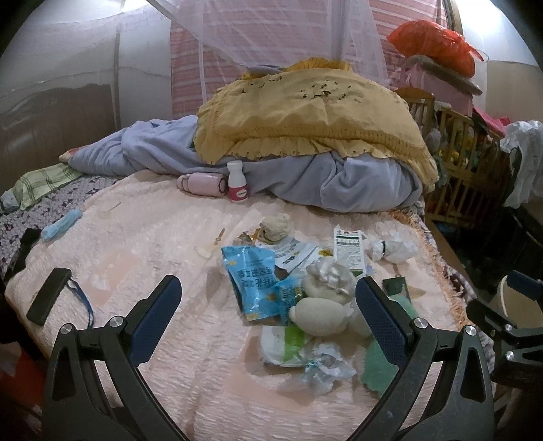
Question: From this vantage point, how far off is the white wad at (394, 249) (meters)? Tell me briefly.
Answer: The white wad at (394, 249) sits 0.333 m from the camera.

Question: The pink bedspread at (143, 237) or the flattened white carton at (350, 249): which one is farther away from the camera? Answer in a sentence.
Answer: When the pink bedspread at (143, 237) and the flattened white carton at (350, 249) are compared by camera distance, the farther is the pink bedspread.

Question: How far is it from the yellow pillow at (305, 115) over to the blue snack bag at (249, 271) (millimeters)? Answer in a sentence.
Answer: From the yellow pillow at (305, 115) to the blue snack bag at (249, 271) it is 370 mm.

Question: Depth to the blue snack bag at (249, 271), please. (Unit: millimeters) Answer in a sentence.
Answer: From the lens, the blue snack bag at (249, 271) is about 293 mm away.

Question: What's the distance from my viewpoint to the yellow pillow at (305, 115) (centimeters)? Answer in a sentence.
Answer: Seen from the camera, the yellow pillow at (305, 115) lies at a depth of 44.1 cm.

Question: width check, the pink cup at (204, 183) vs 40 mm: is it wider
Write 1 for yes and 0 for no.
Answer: 1

